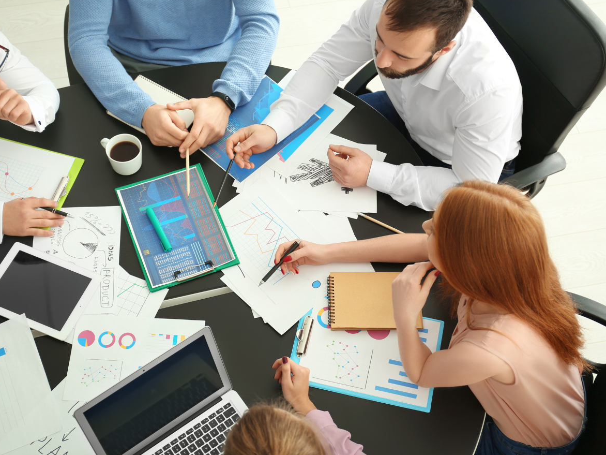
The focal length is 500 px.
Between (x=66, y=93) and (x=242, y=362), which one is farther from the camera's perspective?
(x=66, y=93)

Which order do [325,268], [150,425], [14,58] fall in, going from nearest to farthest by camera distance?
[150,425] → [325,268] → [14,58]

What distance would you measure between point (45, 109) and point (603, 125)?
264cm

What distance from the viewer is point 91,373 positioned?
1156 millimetres

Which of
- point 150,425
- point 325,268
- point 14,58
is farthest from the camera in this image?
point 14,58

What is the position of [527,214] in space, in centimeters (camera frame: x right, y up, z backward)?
(48, 3, -106)

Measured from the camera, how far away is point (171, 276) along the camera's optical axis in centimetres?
128

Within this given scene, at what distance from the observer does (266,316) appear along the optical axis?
1237 millimetres

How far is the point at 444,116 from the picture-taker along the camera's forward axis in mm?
1585

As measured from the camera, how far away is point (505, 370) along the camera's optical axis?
111 cm

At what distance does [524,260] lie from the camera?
1.07m

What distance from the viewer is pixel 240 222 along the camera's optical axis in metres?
1.38

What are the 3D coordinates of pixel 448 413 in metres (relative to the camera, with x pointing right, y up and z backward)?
(0.33, -0.42, -1.14)

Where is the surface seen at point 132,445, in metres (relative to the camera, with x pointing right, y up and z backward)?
(-0.37, -0.48, -1.09)

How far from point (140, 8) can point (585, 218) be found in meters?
2.17

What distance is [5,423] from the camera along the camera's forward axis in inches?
43.5

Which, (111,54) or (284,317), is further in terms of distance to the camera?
(111,54)

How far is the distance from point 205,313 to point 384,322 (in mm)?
450

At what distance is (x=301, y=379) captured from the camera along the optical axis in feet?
3.69

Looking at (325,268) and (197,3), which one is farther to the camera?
(197,3)

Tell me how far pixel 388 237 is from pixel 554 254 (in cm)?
137

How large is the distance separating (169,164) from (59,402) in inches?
27.5

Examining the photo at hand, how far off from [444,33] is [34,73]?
1.30 metres
